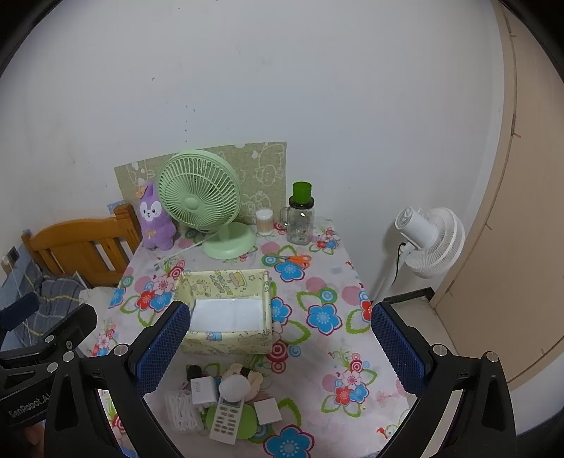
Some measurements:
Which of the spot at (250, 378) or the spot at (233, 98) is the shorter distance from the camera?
spot at (250, 378)

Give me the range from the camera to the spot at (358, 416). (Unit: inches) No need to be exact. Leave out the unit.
11

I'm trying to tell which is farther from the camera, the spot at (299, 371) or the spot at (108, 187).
spot at (108, 187)

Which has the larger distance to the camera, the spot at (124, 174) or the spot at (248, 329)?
spot at (124, 174)

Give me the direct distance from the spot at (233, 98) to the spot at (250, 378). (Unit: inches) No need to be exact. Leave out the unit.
27

